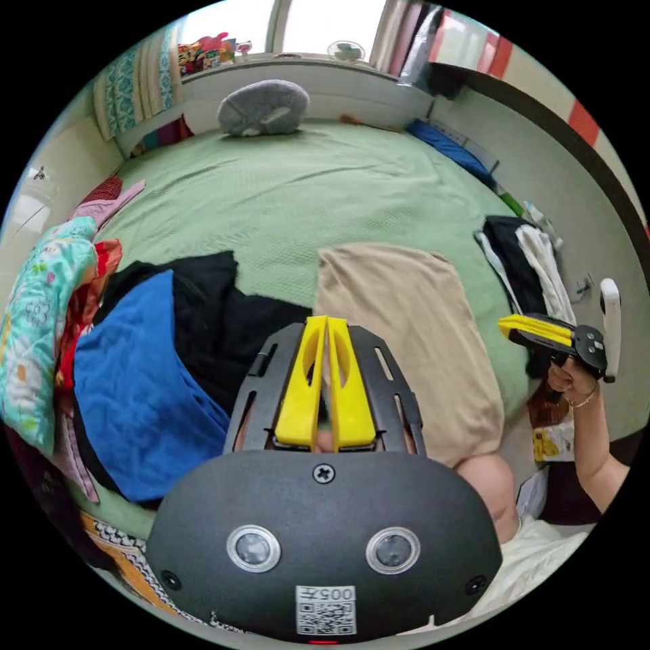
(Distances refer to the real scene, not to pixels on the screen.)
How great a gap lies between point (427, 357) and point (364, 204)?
32.6cm

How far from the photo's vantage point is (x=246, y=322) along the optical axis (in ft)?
0.70

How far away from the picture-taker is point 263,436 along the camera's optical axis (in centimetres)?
6.0

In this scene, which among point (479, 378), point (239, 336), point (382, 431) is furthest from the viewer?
point (479, 378)

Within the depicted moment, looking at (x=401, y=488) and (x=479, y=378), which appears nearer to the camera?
(x=401, y=488)

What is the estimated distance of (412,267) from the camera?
0.967 ft

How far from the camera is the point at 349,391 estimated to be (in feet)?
0.26

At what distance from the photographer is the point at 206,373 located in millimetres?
168

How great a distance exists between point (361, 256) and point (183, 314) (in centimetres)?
26.2

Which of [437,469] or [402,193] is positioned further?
[402,193]

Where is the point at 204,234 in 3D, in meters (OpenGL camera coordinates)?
(-0.221, 0.170, -0.275)

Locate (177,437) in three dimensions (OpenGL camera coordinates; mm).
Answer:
(-153, -110, -137)

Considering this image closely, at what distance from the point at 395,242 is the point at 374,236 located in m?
0.04

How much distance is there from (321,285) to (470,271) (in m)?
0.32

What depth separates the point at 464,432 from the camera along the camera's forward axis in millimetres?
217

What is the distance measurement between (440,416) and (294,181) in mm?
534

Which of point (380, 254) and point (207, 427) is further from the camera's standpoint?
point (380, 254)

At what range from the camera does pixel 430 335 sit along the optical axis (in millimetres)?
258

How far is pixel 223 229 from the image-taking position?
28.0 centimetres

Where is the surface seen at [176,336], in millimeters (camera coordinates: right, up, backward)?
(-169, -8, -172)

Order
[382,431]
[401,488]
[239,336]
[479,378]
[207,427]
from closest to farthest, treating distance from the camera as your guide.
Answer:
1. [401,488]
2. [382,431]
3. [207,427]
4. [239,336]
5. [479,378]

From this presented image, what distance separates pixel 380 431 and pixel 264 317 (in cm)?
19.3

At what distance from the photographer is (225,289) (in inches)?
8.45
